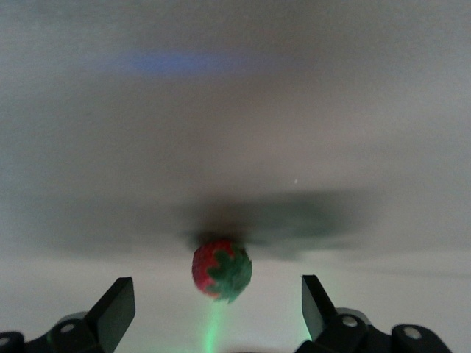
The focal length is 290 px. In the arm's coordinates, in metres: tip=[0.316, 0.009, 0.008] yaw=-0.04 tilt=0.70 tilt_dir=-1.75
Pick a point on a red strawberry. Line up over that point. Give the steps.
Red strawberry: pixel (221, 270)
Going straight down, the gripper lands at: (218, 281)
Gap right in the image ~ 0.002 m
Gap up in the image ~ 0.015 m
Image right, in the arm's axes = (cos(yaw), sin(yaw)) = (cos(-0.04), sin(-0.04)) = (0.999, -0.040)
Image up, in the arm's axes = (-sin(yaw), cos(yaw)) = (0.040, 0.999)
Move = gap right * image right + gap up * image up = 0.002 * (0.999, -0.040) + 0.015 * (0.040, 0.999) = (0.003, 0.015) m
New position = tip + move = (0.316, 0.009) + (0.003, 0.015) = (0.319, 0.024) m
Distance to move = sqrt(0.003**2 + 0.015**2) = 0.015 m
Already lined up (within 0.02 m)? 0.015 < 0.02, so yes
